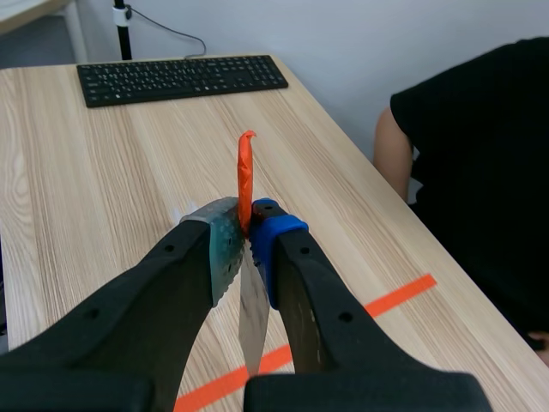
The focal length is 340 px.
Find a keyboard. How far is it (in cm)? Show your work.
Pixel: (132, 81)
Edges: (81, 86), (281, 74)
Size in the image = √((281 - 81)² + (86 - 74)²) = 200 px
True size ≈ 40.5 cm
Depth = focal length · true size / size in the image = 340 · 40.5 / 200 = 68.8 cm
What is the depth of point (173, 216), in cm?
49.0
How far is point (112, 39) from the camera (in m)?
0.915
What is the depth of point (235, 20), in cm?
80.9
